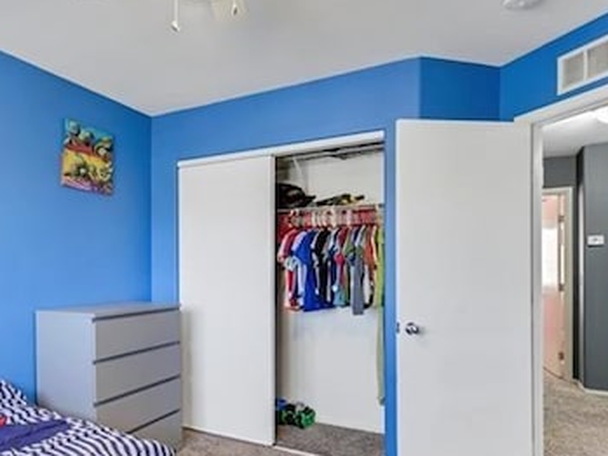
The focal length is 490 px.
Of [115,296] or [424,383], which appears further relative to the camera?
[115,296]

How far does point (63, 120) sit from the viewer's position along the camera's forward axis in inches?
114

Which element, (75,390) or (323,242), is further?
(323,242)

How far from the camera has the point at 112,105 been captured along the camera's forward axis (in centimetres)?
334

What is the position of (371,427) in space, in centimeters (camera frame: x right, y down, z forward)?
(46, 145, 367)

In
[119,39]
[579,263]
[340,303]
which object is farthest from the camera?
[579,263]

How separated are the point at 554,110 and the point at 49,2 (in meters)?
2.54

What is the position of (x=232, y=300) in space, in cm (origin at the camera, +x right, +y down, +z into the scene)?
(-51, 50, 337)

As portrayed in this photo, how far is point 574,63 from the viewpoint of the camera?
2784mm

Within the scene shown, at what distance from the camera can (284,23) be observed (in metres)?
2.47

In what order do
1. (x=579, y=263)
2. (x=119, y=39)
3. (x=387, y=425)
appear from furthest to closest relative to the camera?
1. (x=579, y=263)
2. (x=387, y=425)
3. (x=119, y=39)

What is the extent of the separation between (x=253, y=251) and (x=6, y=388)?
172 cm

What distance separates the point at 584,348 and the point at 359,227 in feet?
9.86

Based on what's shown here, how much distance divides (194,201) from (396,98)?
1506 mm

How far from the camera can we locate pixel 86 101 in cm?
310

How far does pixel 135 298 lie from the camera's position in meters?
3.46

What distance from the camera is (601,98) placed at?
2.65 meters

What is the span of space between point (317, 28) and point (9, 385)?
244 cm

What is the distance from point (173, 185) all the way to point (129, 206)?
0.37 meters

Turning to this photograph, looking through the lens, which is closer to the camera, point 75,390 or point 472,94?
point 75,390

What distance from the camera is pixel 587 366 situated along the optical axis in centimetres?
516

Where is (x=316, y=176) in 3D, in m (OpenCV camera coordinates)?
(0.06, -0.39, 3.97)

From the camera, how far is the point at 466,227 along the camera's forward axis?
9.36ft
